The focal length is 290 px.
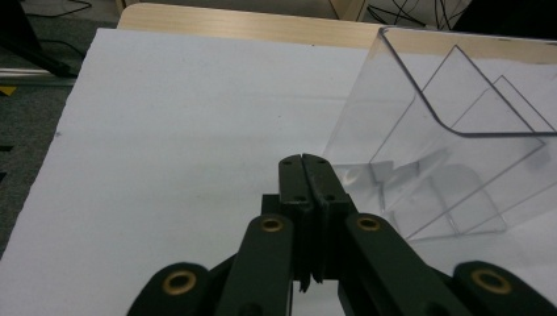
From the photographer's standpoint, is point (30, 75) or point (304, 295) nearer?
point (304, 295)

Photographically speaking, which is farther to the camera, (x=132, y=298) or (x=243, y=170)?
(x=243, y=170)

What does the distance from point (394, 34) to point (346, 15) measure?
1766mm

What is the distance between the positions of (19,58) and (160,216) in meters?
1.41

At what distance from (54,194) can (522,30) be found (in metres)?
1.49

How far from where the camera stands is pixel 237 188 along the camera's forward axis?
0.17 meters

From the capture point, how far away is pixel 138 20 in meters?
0.30

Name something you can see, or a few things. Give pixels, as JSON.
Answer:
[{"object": "organiser", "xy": [445, 152]}]

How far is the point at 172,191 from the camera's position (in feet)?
0.55

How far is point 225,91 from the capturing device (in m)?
0.23

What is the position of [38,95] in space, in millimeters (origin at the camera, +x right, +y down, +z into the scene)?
(-907, -236, 1073)

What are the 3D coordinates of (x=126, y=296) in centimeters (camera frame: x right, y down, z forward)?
(-7.0, 6.4, 13.1)

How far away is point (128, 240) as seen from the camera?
0.479 ft

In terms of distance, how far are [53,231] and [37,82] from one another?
130.1 centimetres

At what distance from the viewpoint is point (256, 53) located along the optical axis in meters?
0.26

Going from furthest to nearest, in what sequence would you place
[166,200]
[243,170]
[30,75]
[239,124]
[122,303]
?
1. [30,75]
2. [239,124]
3. [243,170]
4. [166,200]
5. [122,303]

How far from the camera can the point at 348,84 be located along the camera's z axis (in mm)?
260

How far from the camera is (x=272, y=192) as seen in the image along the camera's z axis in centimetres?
17.8
